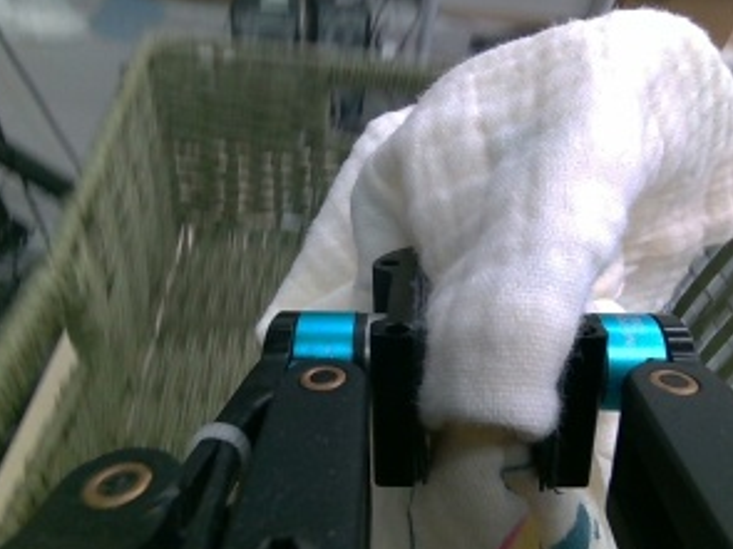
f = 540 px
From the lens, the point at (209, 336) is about 0.29 meters away.
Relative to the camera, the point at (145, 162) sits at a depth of 0.25 meters.
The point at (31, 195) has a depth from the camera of 1.13 meters.
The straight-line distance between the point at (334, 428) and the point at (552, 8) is 2.04 meters.
